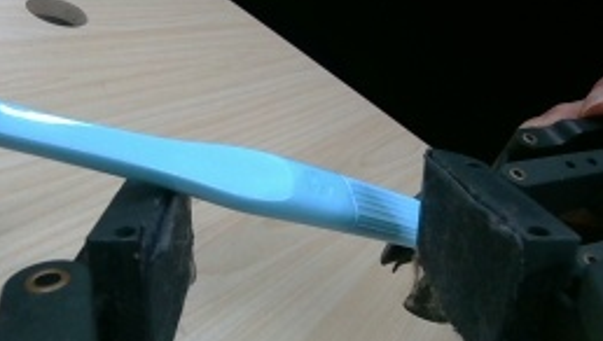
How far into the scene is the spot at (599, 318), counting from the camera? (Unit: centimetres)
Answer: 6 cm, roughly.
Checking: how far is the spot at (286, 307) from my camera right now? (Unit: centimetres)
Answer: 28 cm or so.
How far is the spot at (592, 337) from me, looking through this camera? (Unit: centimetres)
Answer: That's 6 cm.
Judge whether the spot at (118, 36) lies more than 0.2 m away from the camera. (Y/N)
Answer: Y.
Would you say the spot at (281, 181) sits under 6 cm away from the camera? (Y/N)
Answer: N.
